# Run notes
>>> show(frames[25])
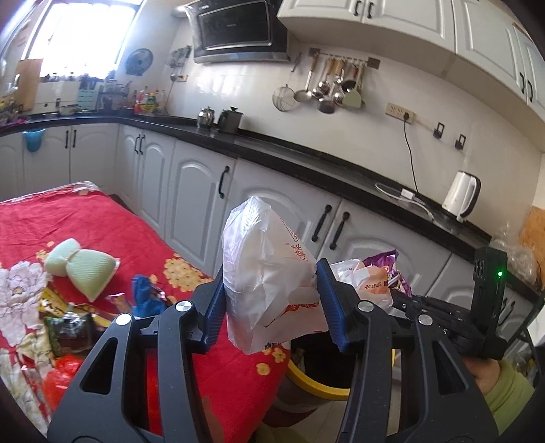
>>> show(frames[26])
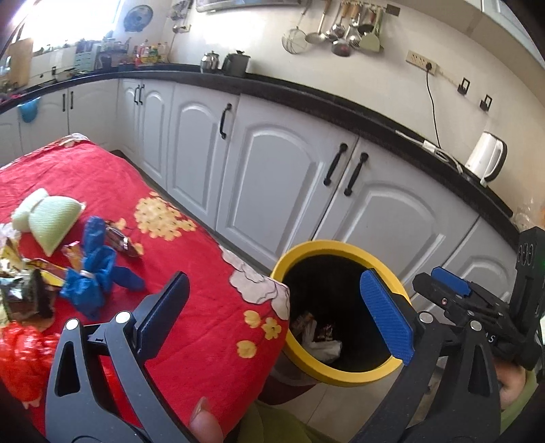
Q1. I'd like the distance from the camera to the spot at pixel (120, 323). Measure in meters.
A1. About 0.057 m from the camera.

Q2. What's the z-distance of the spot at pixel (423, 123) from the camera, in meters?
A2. Approximately 0.725 m.

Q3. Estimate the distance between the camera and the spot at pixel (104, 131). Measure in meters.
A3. That's 1.098 m.

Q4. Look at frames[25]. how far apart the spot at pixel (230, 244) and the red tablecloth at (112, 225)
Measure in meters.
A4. It comes to 0.391 m.

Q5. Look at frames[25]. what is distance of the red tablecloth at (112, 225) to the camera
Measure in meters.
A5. Its depth is about 0.345 m.

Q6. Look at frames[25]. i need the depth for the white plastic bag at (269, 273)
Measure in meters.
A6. Maybe 0.096 m.

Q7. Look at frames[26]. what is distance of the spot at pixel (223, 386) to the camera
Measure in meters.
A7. Looks like 0.123 m.

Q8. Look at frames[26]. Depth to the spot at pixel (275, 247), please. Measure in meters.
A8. Depth: 0.766 m.

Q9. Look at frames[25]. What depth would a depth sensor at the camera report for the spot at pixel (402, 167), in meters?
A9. I'd say 0.921 m.

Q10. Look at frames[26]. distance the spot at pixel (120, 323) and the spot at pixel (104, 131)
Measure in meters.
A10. The distance is about 1.733 m.

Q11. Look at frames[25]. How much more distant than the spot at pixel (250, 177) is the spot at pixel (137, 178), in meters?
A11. That's about 0.422 m.

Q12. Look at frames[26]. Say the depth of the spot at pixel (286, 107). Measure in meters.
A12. Close to 0.530 m.

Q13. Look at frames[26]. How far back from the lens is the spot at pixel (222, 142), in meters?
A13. Roughly 0.703 m from the viewpoint.

